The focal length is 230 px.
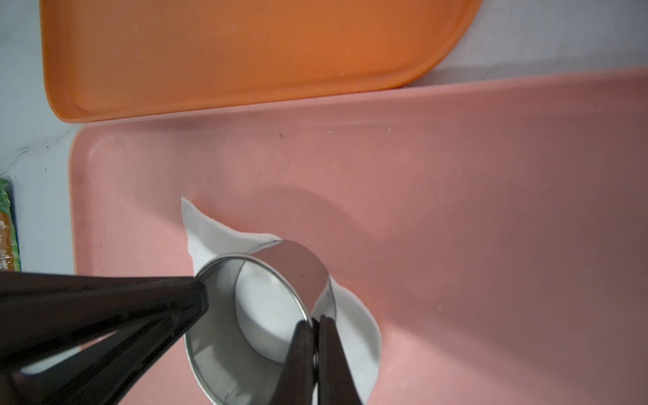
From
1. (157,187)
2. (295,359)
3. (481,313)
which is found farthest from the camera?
(157,187)

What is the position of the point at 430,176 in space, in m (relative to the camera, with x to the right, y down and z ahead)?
(0.053, -0.011, 0.105)

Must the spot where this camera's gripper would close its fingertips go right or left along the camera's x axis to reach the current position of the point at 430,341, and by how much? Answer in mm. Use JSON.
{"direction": "right", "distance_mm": 56}

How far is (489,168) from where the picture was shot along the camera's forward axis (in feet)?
0.319

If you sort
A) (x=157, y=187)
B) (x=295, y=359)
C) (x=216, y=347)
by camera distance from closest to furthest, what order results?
1. (x=295, y=359)
2. (x=216, y=347)
3. (x=157, y=187)

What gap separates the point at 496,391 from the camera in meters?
0.104

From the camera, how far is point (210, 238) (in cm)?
14.5

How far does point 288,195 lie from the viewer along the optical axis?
0.132 metres

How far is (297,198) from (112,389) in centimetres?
9.9

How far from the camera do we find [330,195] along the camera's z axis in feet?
0.403

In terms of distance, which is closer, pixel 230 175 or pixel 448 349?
pixel 448 349

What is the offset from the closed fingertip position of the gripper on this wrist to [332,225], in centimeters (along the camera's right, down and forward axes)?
(0.8, -3.9, 2.9)

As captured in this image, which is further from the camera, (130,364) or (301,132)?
(301,132)

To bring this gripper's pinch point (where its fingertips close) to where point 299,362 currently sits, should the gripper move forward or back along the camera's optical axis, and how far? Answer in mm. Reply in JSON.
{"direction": "back", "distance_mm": 26}

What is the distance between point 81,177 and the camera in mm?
197

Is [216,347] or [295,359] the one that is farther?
[216,347]

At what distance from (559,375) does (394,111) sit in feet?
0.413

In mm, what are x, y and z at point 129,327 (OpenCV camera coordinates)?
(-69, 43, 84)

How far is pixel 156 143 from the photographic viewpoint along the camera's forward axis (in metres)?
0.168

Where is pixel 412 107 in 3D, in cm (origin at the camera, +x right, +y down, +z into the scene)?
(4.4, -4.1, 10.4)

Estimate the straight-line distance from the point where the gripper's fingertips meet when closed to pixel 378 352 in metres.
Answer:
0.045

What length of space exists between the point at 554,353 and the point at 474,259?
0.149 feet

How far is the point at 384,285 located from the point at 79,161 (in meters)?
0.263

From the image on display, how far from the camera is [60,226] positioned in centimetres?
21.4

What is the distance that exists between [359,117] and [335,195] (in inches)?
1.54

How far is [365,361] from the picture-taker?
118 millimetres

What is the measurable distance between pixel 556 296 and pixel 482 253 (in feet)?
0.097
